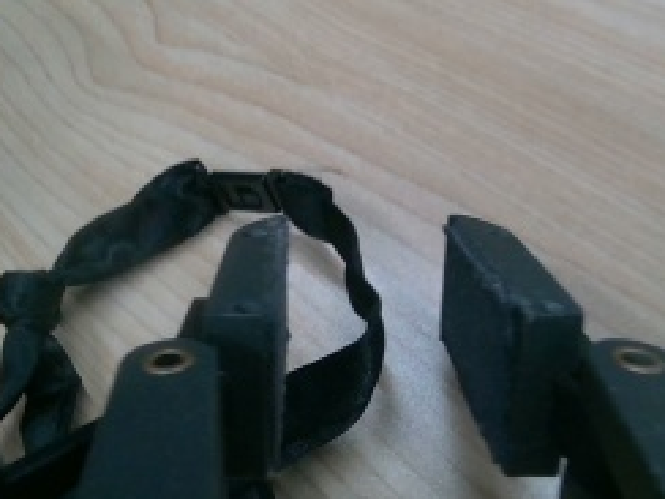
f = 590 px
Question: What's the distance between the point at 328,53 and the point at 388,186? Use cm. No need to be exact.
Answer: roughly 6 cm

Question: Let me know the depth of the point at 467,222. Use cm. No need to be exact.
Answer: Maybe 10 cm.

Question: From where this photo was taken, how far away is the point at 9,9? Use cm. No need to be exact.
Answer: Close to 22 cm.

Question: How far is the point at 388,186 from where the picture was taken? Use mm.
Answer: It's about 143 mm away.

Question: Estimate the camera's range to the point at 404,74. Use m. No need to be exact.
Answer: The depth is 0.16 m.

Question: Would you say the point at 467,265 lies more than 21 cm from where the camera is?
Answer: No.

